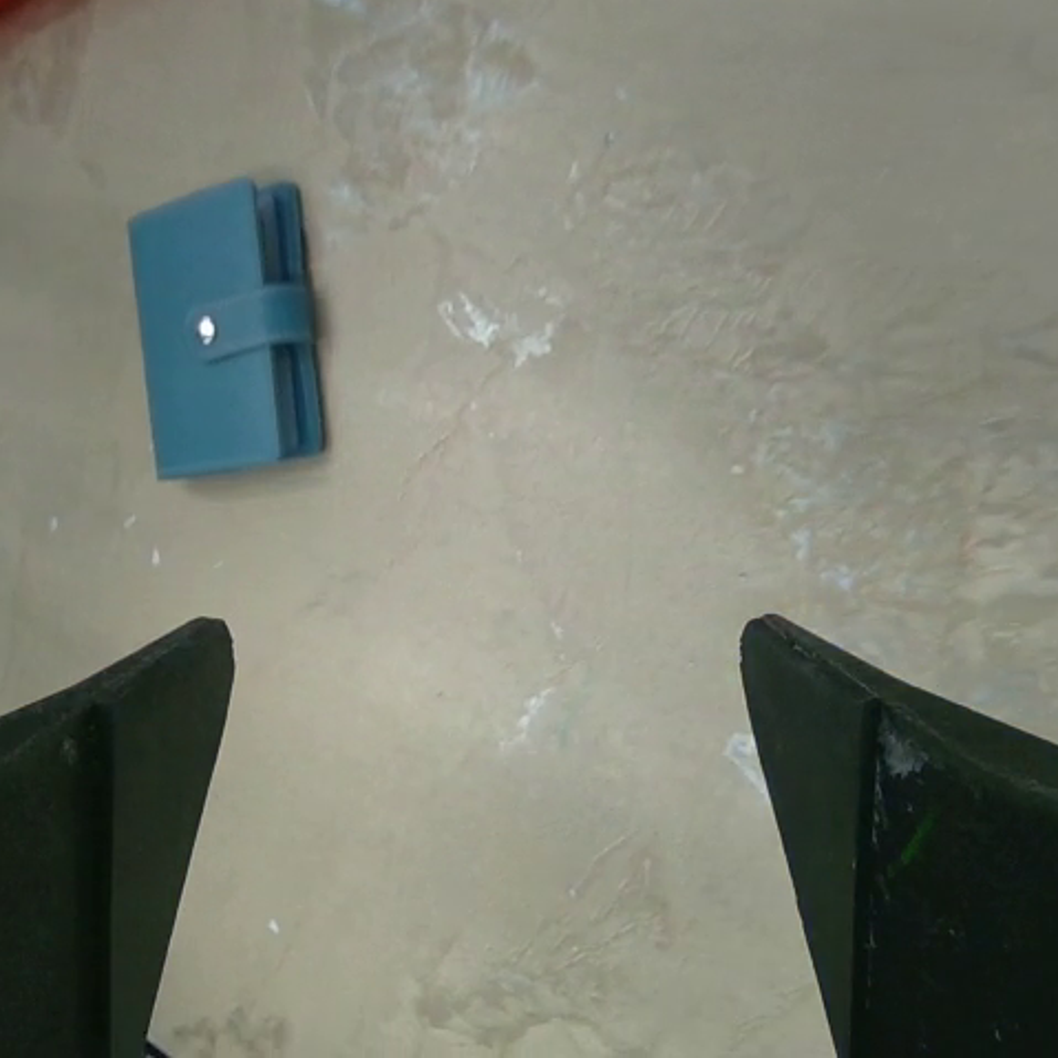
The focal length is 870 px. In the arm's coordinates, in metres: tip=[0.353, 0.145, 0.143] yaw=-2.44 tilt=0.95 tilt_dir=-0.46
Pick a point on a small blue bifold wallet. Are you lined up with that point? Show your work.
Small blue bifold wallet: pixel (219, 252)
Spot straight below the gripper: (701, 572)
Gap right in the image ≈ -0.172 m
Gap up in the image ≈ 0.114 m
Image right, in the arm's axes = (cos(yaw), sin(yaw)) = (cos(-2.44), sin(-2.44)) = (-0.764, -0.645)
Image up, in the arm's axes = (-sin(yaw), cos(yaw)) = (0.645, -0.764)
Move = gap right * image right + gap up * image up = -0.172 * (-0.764, -0.645) + 0.114 * (0.645, -0.764) = (0.205, 0.024) m
New position = tip + move = (0.353, 0.145) + (0.205, 0.024) = (0.558, 0.169) m
Length of the move = sqrt(0.205^2 + 0.024^2) = 0.206 m
Lined up (within 0.02 m)? 0.206 >= 0.02, so no
